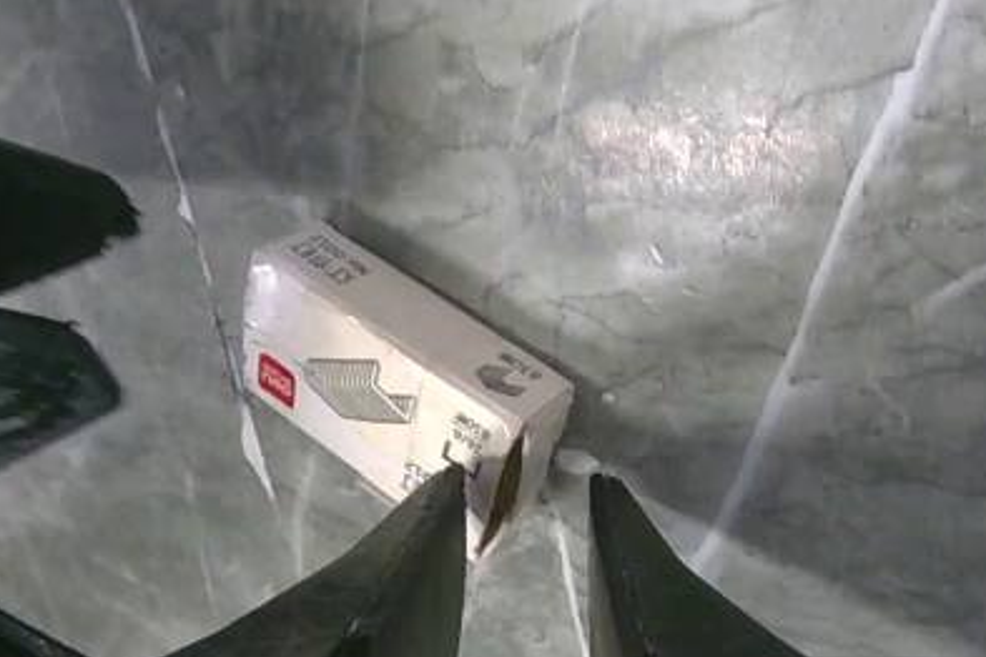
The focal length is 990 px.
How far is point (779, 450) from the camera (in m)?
0.14
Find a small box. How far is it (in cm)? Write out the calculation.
Location: (387, 374)
Endpoints: (248, 286), (540, 481)
Apparent size = √((540 - 248)² + (481 - 286)²) = 351 px
Actual size ≈ 5.8 cm
Distance = focal length × actual size / apparent size = 990 × 5.8 / 351 = 16.4 cm
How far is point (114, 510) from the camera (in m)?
0.27
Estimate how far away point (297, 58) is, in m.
0.16
